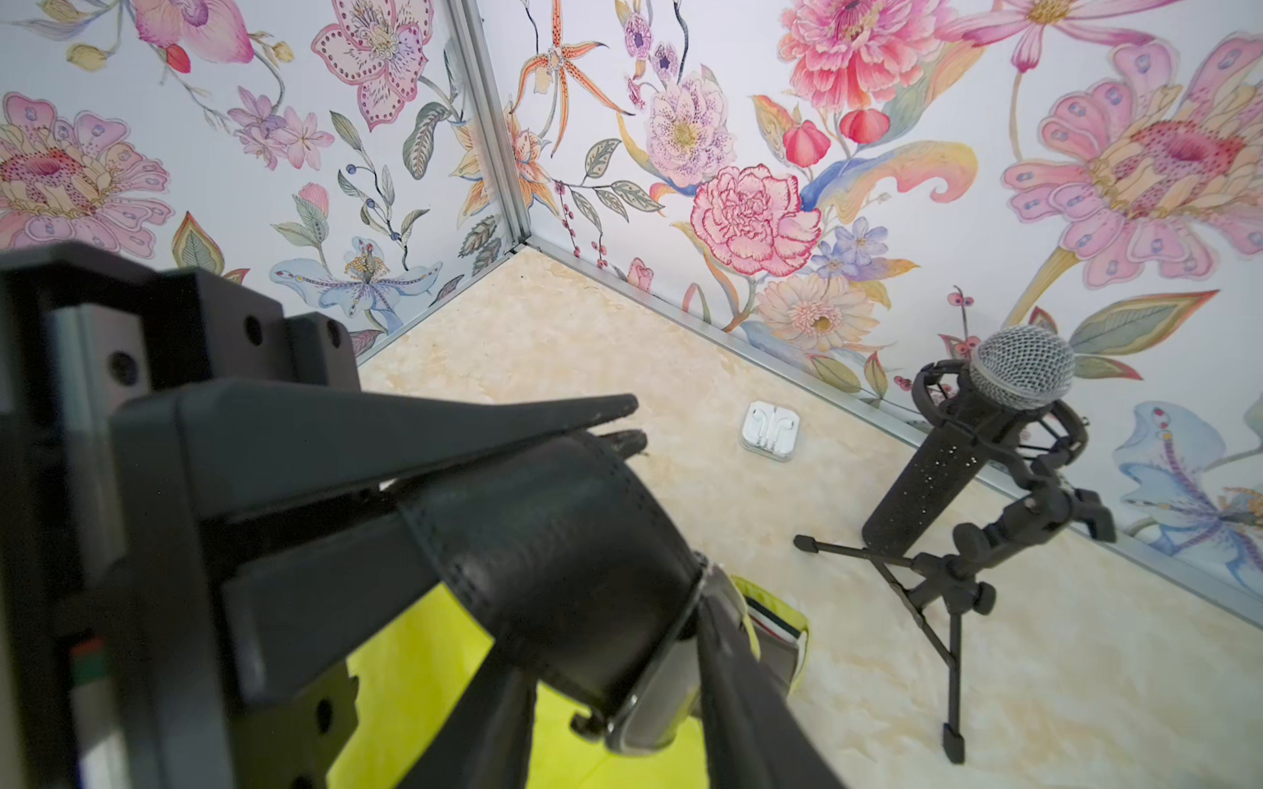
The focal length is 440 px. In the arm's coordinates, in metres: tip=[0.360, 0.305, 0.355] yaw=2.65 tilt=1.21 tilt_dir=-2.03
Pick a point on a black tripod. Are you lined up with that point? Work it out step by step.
Black tripod: pixel (1050, 507)
Going straight down, the gripper lands at: (620, 629)
Error right in the image ≈ 0.229 m
Error up in the image ≈ 0.092 m
Image right, in the arm's axes = (cos(yaw), sin(yaw)) = (cos(2.65), sin(2.65)) = (-0.882, 0.472)
Image up, in the arm's axes = (-sin(yaw), cos(yaw)) = (-0.472, -0.882)
Move = error right × image right + error up × image up = 0.229 × (-0.882, 0.472) + 0.092 × (-0.472, -0.882) = (-0.245, 0.027) m
Goal = tip + move = (0.360, 0.305) + (-0.245, 0.027) = (0.115, 0.332) m
Length of the move = √((-0.245)² + 0.027²) = 0.246 m
Lined up (within 0.02 m)? 0.246 ≥ 0.02, so no
